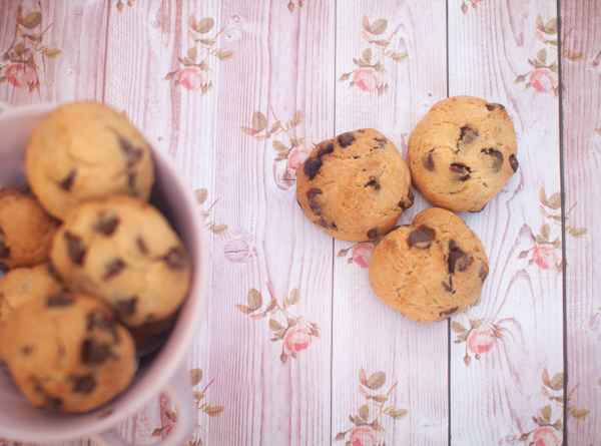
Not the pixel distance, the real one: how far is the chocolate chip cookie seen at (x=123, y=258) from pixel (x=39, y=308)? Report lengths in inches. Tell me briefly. They're about 1.4 in apart.
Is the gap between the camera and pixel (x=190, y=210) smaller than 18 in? Yes
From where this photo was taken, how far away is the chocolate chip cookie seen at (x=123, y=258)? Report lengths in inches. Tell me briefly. It's 8.7 in away.
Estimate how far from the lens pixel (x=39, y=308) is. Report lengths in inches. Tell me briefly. Looks like 8.6 in.
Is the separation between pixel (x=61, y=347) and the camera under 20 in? Yes
